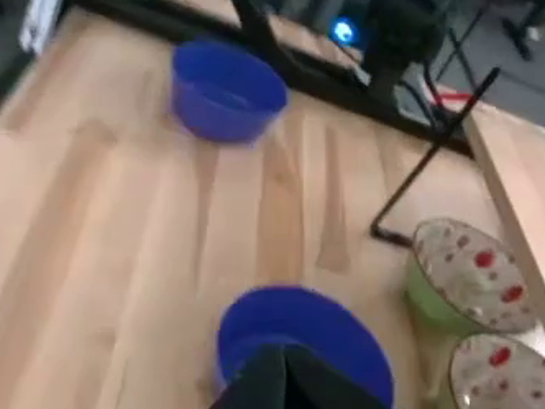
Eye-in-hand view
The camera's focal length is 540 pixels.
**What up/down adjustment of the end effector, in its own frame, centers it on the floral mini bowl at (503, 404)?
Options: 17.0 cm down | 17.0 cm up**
17.0 cm down

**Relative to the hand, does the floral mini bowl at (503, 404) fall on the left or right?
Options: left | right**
right

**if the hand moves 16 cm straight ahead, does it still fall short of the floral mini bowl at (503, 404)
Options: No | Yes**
Yes

